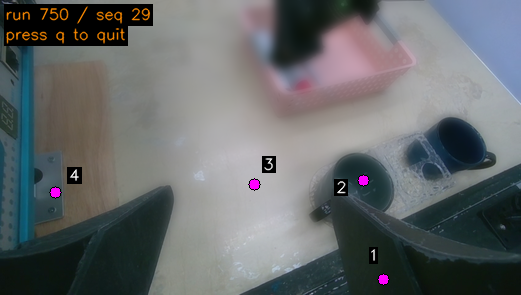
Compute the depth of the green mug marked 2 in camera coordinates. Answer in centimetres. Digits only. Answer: 41.0
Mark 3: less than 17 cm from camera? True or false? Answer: false
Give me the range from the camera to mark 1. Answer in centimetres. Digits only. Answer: 8.4
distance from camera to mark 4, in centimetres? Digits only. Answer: 35.6
